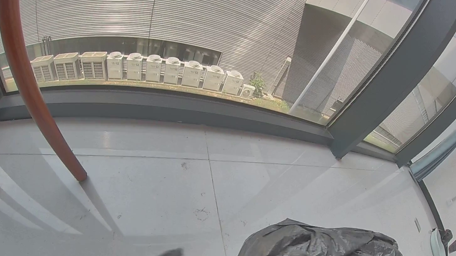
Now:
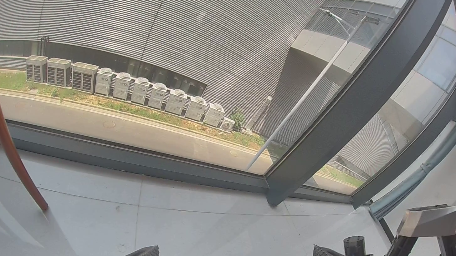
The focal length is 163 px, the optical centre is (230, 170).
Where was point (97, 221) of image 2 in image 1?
[161, 184]
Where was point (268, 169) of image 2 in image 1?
[329, 120]
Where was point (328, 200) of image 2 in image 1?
[377, 156]
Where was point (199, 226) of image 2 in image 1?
[281, 179]
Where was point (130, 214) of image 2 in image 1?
[202, 171]
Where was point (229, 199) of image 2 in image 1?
[299, 150]
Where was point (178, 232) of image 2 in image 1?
[262, 187]
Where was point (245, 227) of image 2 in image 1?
[322, 179]
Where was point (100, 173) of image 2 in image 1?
[151, 127]
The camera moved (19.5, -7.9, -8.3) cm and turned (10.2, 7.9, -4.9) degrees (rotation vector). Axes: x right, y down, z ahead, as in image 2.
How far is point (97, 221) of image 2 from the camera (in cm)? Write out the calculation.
Match in image 1: (161, 184)
Lens distortion: too large to triangulate
Depth by eye ≈ 39.0 cm
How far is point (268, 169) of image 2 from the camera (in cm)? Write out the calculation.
Match in image 1: (329, 120)
Lens distortion: too large to triangulate
Depth by eye ≈ 88.7 cm
